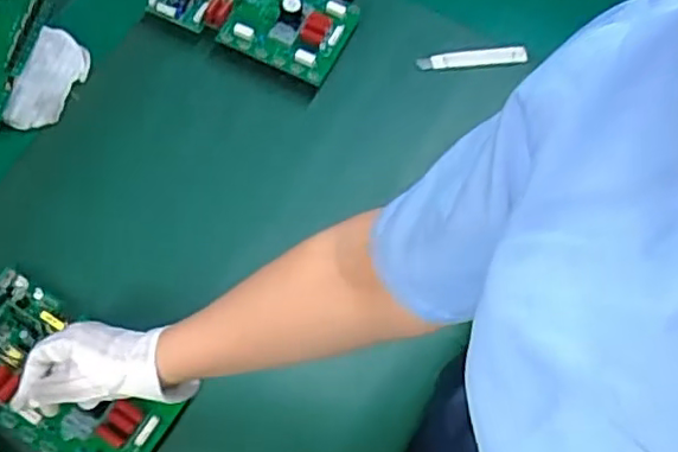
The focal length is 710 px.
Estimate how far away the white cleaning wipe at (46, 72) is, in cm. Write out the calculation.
Endpoints: (68, 32), (16, 130)
Real span ≈ 12.6 cm
Span in pixels = sqrt((68 - 16)^2 + (130 - 32)^2) = 111 px
Distance = focal length * real span / span in pixels = 710 * 12.6 / 111 = 80.6 cm
